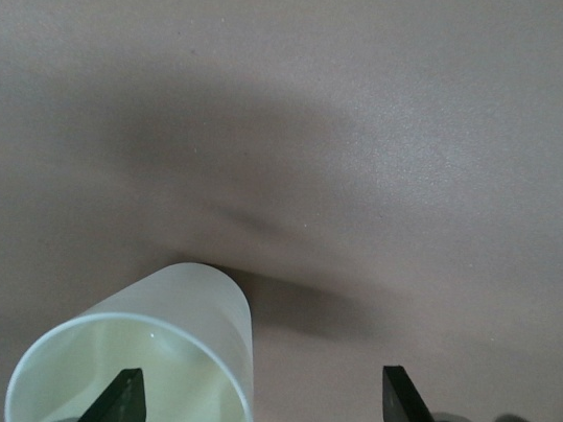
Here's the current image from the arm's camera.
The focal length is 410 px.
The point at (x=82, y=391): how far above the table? 56 mm
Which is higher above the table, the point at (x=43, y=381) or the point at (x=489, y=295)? The point at (x=43, y=381)
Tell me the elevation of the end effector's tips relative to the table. 37 mm
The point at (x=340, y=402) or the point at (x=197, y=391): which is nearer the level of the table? The point at (x=340, y=402)
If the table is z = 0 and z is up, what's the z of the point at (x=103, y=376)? 42 mm
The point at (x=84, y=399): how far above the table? 55 mm
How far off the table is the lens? 185 mm
